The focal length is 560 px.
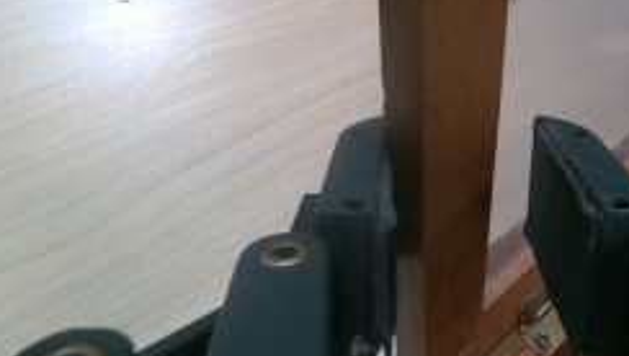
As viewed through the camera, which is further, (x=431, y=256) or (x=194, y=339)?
(x=431, y=256)

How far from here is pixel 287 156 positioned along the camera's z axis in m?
0.224

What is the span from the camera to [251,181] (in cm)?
21.5

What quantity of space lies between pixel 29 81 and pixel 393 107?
19.8 centimetres

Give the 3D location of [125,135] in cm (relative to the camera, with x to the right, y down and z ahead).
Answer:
(-6.9, -1.7, 22.2)

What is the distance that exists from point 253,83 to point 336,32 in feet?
0.186

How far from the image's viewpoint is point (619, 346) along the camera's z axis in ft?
0.240

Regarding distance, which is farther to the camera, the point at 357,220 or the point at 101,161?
the point at 101,161

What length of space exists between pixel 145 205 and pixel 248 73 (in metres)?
0.077

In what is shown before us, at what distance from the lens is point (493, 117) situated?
0.083 m

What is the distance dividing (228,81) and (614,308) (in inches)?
7.88

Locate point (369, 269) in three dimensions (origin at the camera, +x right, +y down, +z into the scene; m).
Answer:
(0.007, 0.012, 0.074)

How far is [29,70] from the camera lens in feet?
0.781

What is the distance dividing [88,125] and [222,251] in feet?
0.245

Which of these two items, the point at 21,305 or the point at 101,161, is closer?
the point at 21,305

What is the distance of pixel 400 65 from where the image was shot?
0.244ft

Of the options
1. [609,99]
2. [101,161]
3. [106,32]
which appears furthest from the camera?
[106,32]

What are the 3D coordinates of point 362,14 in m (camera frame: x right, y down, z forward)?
(0.025, -0.086, 0.289)

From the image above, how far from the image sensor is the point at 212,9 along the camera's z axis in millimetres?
276

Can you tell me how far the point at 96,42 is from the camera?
252mm

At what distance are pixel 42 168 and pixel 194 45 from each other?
3.32 inches

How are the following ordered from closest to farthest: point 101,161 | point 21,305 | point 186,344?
point 186,344 → point 21,305 → point 101,161

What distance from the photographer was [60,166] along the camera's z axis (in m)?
0.211
